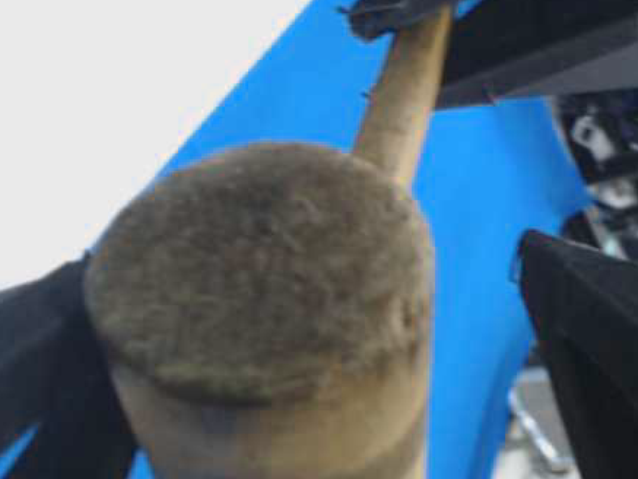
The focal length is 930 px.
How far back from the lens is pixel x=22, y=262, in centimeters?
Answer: Approximately 33.1cm
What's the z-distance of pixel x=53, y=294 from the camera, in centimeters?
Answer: Approximately 12.3cm
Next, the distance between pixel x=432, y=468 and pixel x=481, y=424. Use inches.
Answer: Approximately 2.6in
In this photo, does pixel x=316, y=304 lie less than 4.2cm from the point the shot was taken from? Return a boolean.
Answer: False
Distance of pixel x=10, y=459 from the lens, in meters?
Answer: Approximately 0.295m
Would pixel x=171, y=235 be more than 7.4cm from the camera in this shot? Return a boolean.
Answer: True
